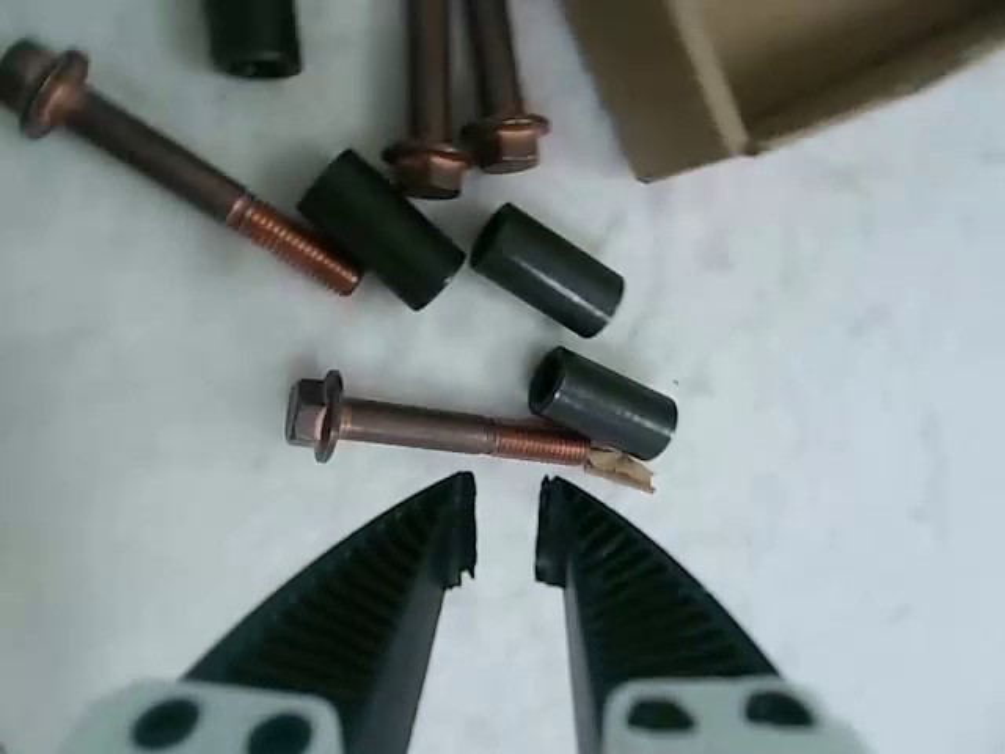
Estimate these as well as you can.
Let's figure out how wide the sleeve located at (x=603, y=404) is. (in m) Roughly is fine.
About 0.02 m.

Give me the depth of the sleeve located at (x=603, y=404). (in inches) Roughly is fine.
About 7 in.

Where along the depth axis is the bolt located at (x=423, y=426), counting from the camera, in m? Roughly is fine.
About 0.17 m.

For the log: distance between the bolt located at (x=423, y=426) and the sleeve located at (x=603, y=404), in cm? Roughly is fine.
About 4 cm.

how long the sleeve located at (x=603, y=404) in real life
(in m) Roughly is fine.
About 0.04 m.

